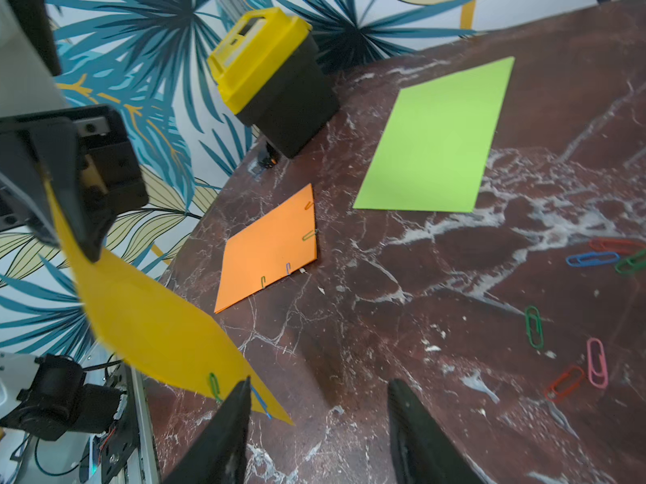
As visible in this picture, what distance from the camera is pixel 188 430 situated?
0.358m

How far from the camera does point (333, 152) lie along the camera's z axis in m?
0.469

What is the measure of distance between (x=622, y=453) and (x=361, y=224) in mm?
265

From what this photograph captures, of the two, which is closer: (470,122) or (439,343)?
(439,343)

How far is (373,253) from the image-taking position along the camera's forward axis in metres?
0.321

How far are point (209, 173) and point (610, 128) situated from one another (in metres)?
0.770

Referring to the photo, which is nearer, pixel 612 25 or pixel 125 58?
pixel 612 25

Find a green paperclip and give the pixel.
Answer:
[213, 385]

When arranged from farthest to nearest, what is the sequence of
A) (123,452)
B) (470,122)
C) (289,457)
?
(123,452)
(470,122)
(289,457)

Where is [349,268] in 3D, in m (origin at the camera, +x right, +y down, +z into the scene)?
(0.031, 0.029, 0.332)

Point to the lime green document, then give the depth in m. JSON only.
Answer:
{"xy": [436, 138], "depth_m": 0.346}

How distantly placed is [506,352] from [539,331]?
27mm

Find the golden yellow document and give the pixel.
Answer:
(147, 319)

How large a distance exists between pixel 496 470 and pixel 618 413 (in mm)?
77

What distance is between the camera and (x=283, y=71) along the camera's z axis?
1.436ft

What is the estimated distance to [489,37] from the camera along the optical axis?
1.233 feet

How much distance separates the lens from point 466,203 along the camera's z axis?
0.281m

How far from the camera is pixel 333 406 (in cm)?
26.4

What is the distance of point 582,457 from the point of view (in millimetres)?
164

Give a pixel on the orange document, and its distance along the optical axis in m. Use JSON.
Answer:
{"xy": [268, 251], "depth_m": 0.442}

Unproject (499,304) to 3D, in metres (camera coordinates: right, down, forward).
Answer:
(0.143, 0.047, 0.224)
